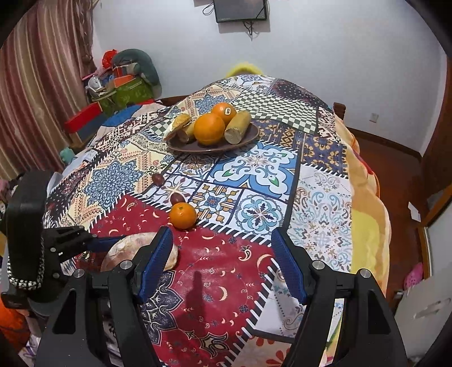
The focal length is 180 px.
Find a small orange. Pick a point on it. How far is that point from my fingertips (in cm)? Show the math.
Where the fingertips would meet: pixel (222, 235), depth ≈ 12.9 cm
Small orange: pixel (182, 214), depth ≈ 20.1 cm
Forward = object depth − fingertip depth = 20.1 − 12.9 = 7.2 cm
Right of the fingertips ≈ -4.6 cm
Down from the fingertips ≈ -0.4 cm
Straight-line distance = √(forward² + right² + down²) = √(7.2² + (-4.6)² + (-0.4)²) = 8.6 cm
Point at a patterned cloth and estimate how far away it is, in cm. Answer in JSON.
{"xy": [299, 177], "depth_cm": 25.8}
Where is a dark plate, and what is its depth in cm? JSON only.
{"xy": [175, 144], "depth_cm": 33.6}
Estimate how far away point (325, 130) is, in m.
0.373
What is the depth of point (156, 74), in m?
1.406
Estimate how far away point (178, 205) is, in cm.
20.9
